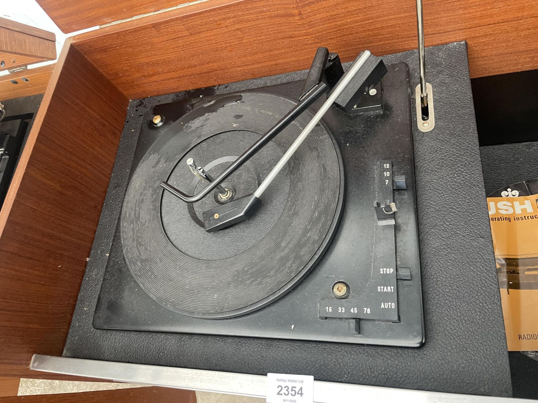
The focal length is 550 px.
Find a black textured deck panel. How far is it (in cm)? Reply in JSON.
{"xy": [444, 267], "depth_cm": 54.2}
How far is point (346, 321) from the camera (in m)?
0.53
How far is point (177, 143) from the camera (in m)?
0.68
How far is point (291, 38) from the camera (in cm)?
68.0
